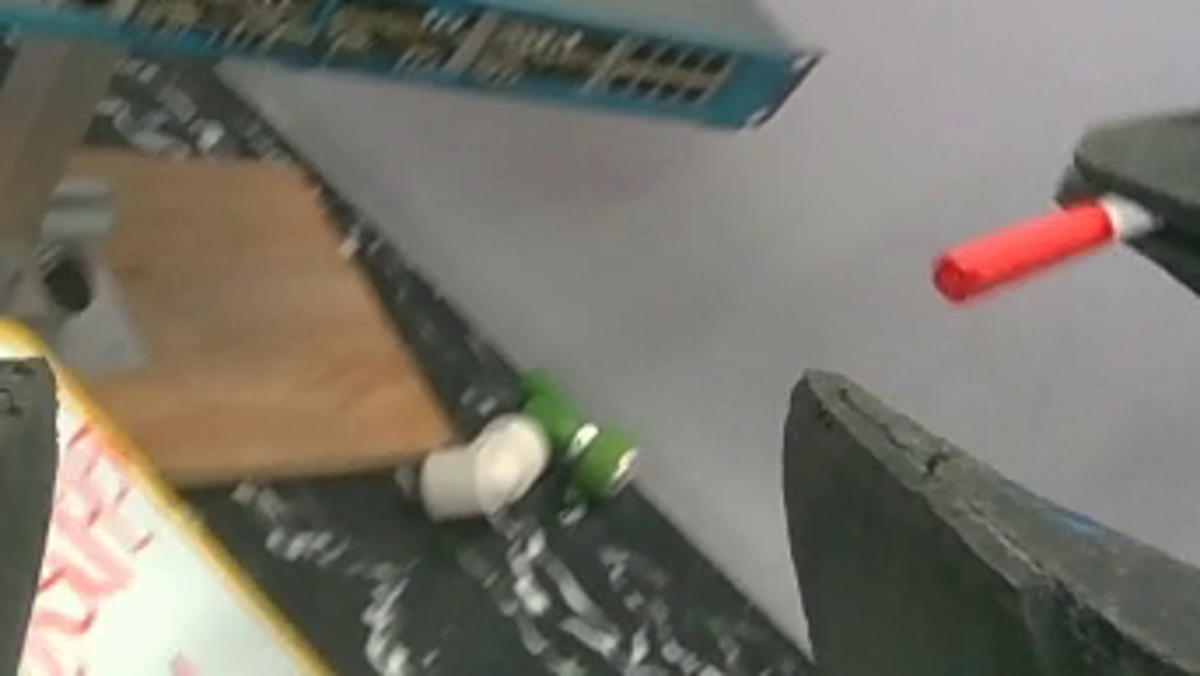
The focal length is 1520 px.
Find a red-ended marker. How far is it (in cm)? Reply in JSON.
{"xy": [1086, 225], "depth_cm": 34.2}
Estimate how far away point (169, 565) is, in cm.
50.7
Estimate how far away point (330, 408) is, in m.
0.783
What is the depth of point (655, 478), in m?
0.896
